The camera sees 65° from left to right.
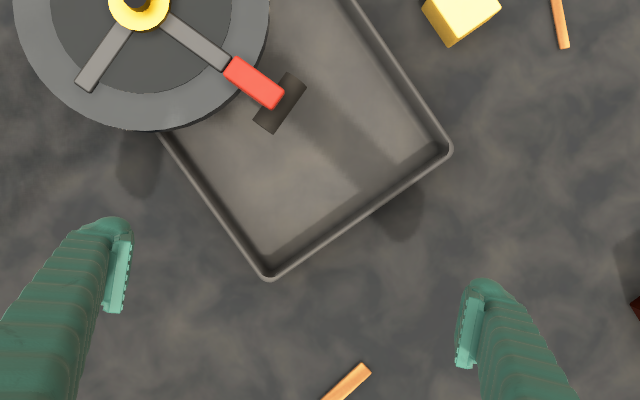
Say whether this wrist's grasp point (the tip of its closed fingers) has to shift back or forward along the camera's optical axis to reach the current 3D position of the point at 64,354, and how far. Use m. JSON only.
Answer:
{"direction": "back", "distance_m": 0.174}

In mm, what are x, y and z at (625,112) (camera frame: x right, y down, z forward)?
(257, -74, 421)

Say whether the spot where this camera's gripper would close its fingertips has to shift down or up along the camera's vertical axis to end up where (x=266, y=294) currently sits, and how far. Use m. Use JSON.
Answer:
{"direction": "down", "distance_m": 0.027}

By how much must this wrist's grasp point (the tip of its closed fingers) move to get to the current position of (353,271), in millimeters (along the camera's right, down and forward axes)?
(41, 8, 120)

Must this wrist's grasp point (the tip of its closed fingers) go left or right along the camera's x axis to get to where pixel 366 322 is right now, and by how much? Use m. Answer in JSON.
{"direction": "right", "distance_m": 0.053}

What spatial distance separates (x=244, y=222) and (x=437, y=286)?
170 millimetres

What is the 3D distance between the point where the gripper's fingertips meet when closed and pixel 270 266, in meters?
0.12

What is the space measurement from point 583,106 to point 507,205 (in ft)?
0.34

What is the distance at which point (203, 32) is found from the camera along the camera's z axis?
1.108ft

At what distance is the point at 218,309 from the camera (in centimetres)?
41.5

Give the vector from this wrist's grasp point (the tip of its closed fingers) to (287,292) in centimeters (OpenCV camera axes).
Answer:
(-1.4, 2.5, 11.9)

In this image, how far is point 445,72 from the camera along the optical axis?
414mm

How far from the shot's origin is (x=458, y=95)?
0.41 m

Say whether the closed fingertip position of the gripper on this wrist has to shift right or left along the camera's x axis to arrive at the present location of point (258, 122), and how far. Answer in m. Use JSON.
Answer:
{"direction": "left", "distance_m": 0.028}

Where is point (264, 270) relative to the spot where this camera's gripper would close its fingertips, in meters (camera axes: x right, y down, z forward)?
(-0.030, 0.004, 0.097)

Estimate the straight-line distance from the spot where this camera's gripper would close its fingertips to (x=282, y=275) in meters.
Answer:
0.09

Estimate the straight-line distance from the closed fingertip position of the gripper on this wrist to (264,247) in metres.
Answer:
0.12

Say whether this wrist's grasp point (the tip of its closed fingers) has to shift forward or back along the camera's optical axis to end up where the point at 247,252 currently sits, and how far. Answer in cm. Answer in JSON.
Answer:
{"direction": "forward", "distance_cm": 8.2}

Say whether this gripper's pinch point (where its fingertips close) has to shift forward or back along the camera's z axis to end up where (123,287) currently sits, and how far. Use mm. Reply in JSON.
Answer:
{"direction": "back", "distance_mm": 44}

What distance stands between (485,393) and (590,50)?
1.113ft
